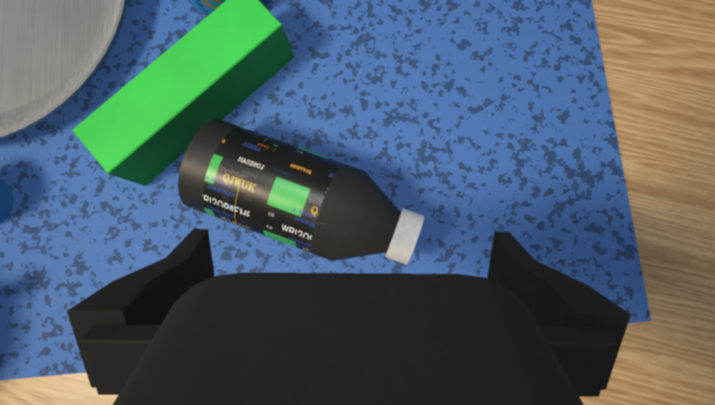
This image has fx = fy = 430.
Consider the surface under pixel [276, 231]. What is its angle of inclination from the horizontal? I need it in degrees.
57
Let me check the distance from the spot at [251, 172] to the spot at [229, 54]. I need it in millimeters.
77
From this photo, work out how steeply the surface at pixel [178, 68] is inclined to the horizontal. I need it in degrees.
0
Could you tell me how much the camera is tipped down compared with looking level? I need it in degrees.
82
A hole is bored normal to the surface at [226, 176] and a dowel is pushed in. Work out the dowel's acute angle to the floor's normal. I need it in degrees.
11
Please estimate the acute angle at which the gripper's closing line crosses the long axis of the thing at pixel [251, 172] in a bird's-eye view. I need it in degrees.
20
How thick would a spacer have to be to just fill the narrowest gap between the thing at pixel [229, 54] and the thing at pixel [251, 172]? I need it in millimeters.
15
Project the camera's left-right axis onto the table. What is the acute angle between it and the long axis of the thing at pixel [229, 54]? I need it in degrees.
42
